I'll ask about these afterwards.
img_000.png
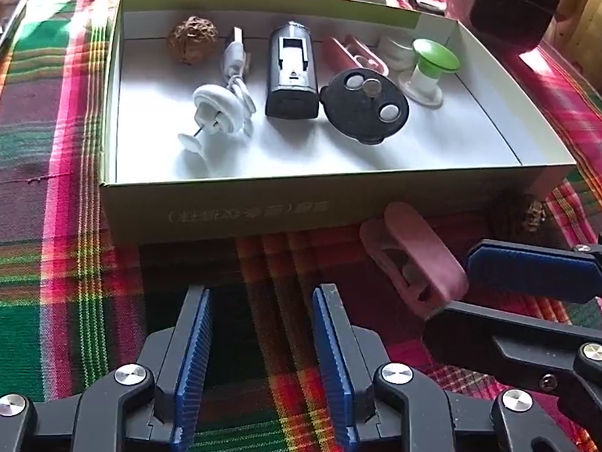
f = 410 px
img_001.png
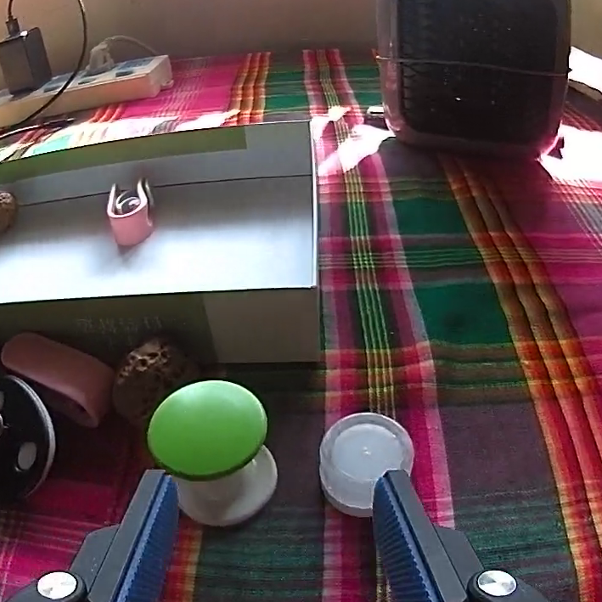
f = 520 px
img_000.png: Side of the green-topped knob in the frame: right.
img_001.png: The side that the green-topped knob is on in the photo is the left.
